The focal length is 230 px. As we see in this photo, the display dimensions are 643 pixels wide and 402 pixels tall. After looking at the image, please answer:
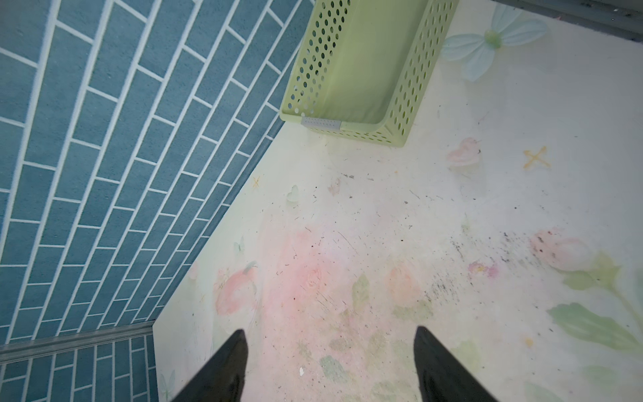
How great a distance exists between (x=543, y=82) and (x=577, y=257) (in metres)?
0.18

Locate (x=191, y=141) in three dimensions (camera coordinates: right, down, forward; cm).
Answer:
(-27.4, -12.7, 46.4)

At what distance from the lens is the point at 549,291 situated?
21.9cm

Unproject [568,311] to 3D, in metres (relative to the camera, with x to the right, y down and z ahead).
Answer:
(0.228, 0.090, 0.209)

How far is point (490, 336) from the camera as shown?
0.784 ft

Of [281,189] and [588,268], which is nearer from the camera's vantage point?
[588,268]

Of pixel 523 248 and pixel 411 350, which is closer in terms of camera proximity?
pixel 523 248

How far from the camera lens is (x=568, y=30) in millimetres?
243

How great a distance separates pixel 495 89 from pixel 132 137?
0.57m

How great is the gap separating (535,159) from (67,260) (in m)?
0.85

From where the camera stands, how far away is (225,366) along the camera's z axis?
7.4cm

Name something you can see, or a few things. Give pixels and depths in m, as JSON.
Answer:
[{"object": "pale yellow-green perforated basket", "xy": [358, 69], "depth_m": 0.407}]

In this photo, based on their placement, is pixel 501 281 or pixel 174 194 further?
pixel 174 194

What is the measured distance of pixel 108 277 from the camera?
1.927ft

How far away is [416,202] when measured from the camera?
309mm

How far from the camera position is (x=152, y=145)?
43.4cm

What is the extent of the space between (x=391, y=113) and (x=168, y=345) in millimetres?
847

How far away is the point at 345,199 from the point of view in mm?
380
